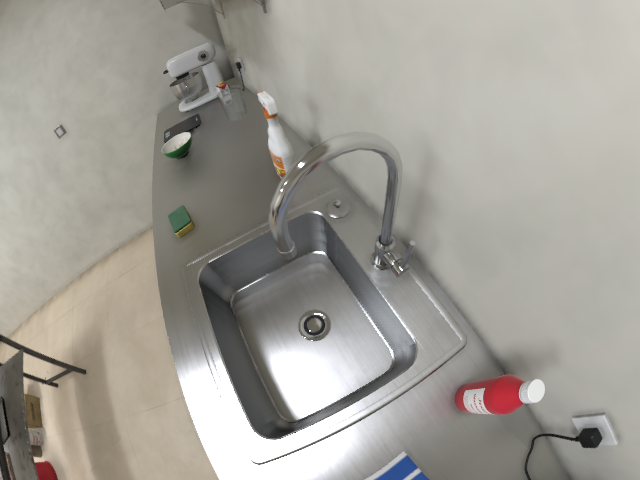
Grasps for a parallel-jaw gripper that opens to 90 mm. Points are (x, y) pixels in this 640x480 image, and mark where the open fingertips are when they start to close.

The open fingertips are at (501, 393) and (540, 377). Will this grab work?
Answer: Yes

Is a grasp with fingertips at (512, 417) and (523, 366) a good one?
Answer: Yes

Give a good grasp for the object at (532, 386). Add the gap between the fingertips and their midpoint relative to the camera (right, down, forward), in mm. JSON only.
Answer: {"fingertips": [[517, 418], [522, 367]], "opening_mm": 71, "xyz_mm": [261, 199, 217]}

